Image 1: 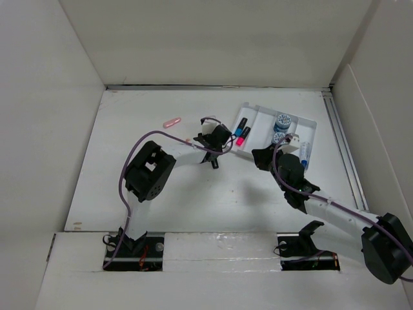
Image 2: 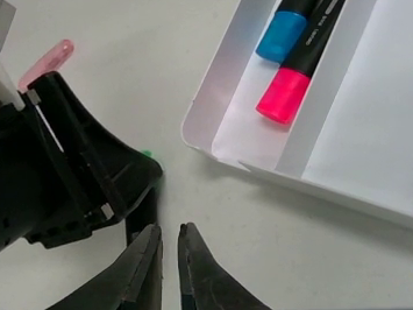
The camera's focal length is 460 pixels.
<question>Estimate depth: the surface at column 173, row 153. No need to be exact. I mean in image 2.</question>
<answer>Approximately 364 mm.</answer>
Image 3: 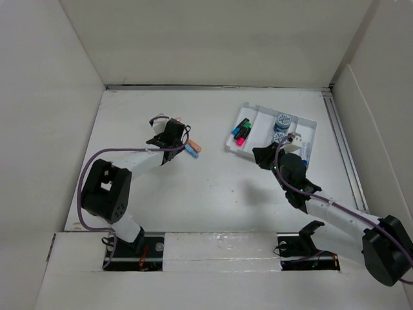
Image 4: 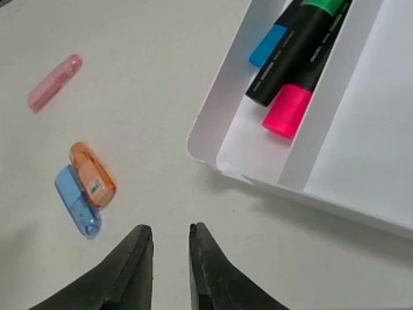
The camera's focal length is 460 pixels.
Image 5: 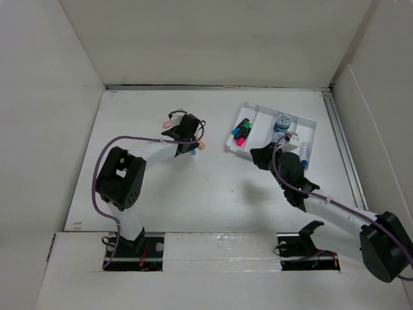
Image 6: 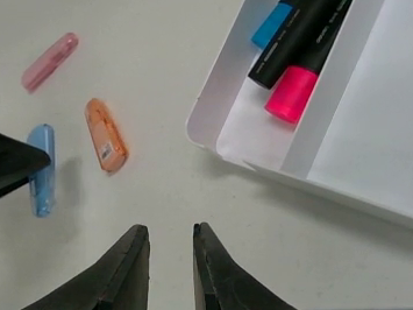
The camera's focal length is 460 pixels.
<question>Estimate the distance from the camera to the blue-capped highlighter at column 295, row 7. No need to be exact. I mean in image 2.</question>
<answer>I'd say 323 mm.</answer>
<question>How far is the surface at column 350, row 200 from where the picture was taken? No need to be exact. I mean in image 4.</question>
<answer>I'd say 276 mm.</answer>
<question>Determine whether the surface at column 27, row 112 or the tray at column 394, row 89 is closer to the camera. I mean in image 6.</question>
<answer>Looks like the tray at column 394, row 89.</answer>
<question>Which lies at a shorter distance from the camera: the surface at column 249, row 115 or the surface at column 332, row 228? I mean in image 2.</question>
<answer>It's the surface at column 332, row 228.</answer>
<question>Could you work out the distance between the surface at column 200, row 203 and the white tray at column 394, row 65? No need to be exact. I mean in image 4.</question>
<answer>roughly 162 mm</answer>
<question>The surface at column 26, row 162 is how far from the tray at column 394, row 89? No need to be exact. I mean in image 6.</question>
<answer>Just about 262 mm.</answer>
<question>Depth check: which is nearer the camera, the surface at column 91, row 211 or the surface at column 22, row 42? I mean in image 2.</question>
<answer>The closer one is the surface at column 91, row 211.</answer>
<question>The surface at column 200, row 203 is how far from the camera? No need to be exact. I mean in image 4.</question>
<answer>I'd estimate 346 mm.</answer>
